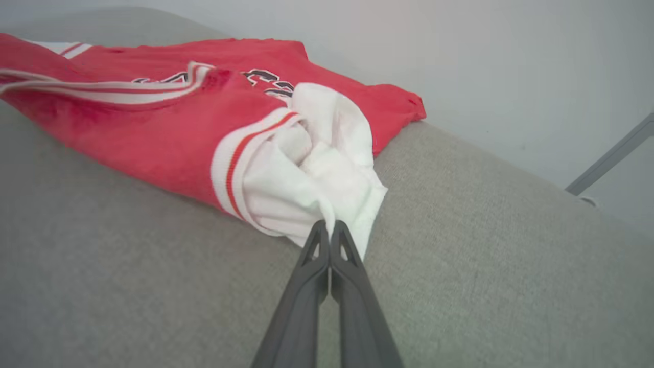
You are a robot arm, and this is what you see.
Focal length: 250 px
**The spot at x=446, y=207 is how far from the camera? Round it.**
23 cm.

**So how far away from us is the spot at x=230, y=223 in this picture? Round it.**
19 cm.

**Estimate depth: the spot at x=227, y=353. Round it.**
14 cm.

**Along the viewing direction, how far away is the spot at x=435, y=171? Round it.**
26 cm.

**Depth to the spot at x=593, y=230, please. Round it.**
25 cm.

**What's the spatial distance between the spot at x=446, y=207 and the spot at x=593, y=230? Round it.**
17 cm.

